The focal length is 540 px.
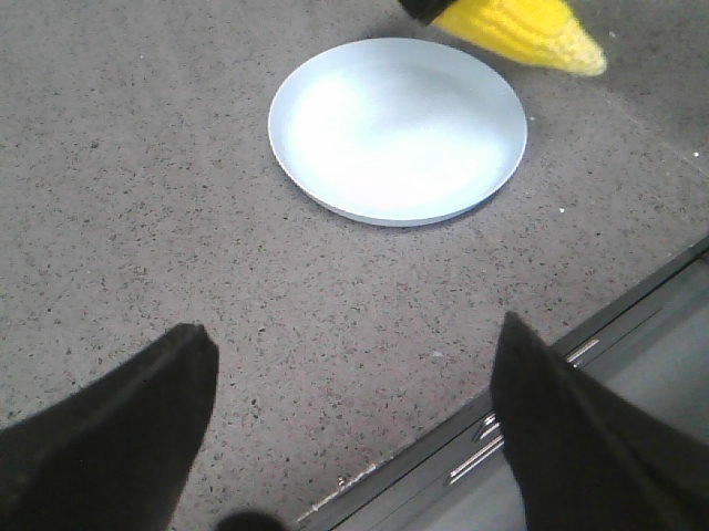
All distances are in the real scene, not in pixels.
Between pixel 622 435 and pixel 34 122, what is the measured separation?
0.457 m

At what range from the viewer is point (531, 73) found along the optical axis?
17.57 inches

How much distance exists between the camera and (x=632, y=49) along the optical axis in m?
0.463

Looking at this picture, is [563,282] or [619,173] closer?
[563,282]

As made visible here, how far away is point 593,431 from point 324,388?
0.755 feet

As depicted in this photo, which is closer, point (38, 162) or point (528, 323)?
point (528, 323)

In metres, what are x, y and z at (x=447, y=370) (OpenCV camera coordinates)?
(0.051, 0.072, 0.303)

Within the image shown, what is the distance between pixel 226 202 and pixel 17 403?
16.6cm

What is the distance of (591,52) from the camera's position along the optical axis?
0.989ft

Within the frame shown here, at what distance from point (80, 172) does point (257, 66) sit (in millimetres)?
163

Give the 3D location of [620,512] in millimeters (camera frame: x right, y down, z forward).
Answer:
(35, 36, 72)

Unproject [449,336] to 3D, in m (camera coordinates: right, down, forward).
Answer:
(0.054, 0.055, 0.314)

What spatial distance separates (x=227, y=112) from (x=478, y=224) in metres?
0.211

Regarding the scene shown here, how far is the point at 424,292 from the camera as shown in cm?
33.0

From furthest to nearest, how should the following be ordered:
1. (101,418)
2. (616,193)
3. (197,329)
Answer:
1. (616,193)
2. (197,329)
3. (101,418)

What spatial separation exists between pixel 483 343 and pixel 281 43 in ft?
1.021

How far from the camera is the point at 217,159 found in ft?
1.293

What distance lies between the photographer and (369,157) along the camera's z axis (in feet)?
1.274

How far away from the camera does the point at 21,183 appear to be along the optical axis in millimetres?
382

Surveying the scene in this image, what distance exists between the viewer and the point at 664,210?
36.5 centimetres

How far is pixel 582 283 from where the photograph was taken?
0.334 metres

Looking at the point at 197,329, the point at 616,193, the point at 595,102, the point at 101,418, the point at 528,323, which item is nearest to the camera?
the point at 101,418

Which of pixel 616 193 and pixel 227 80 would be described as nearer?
pixel 616 193
